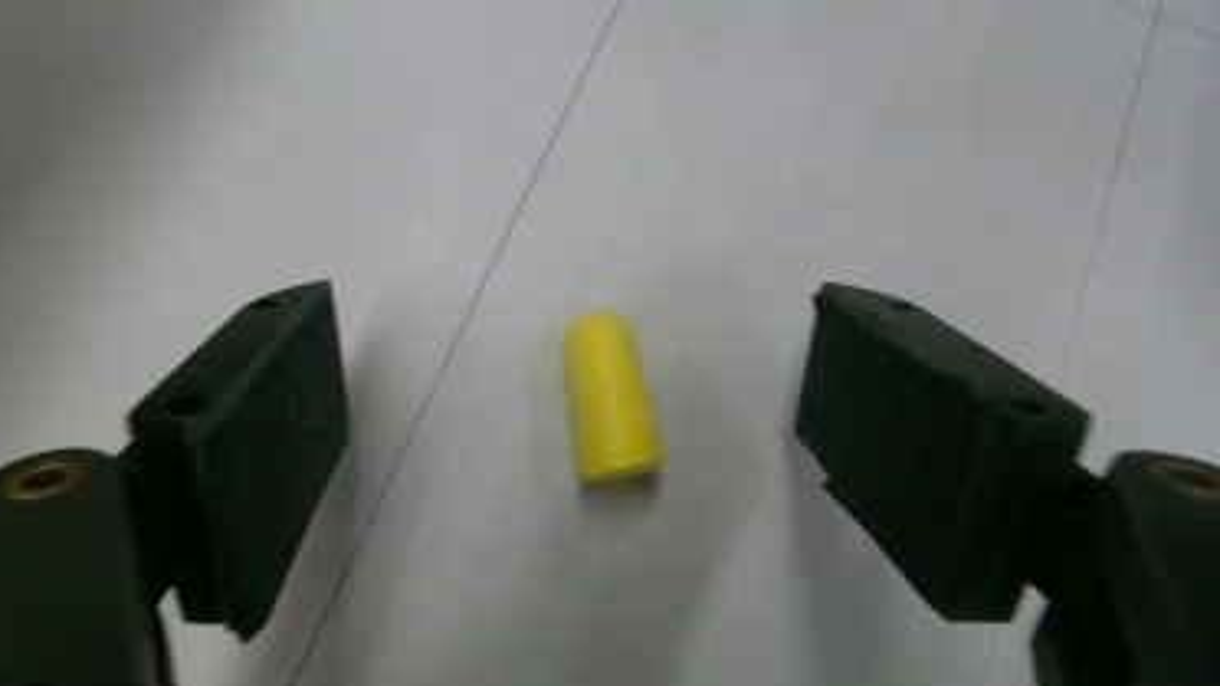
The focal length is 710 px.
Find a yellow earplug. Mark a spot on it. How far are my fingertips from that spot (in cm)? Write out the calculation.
Where the fingertips would meet: at (556, 363), depth: about 10.8 cm
Yellow earplug: at (618, 444), depth: about 9.8 cm
Forward = object depth - fingertip depth = 9.8 - 10.8 = -1.0 cm
Right of the fingertips: about 0.8 cm
Down from the fingertips: about 1.2 cm
Straight-line distance = sqrt(forward^2 + right^2 + down^2) = sqrt((-1.0)^2 + 0.8^2 + 1.2^2) = 1.8 cm
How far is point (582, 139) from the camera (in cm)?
12.1
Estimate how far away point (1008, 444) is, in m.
0.065
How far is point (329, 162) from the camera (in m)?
0.117
